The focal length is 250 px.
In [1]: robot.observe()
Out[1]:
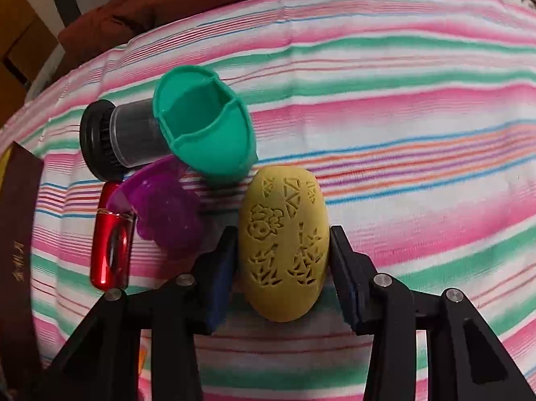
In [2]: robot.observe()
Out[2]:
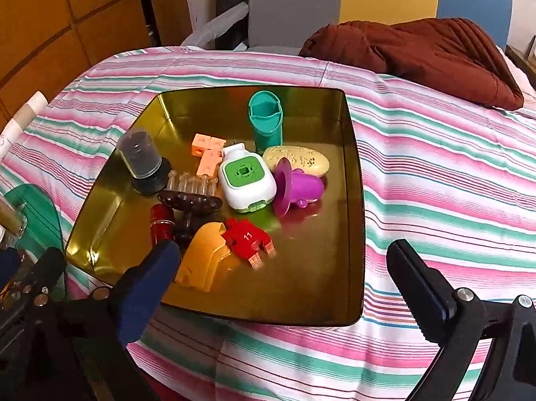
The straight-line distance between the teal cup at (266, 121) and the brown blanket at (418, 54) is 37 cm.
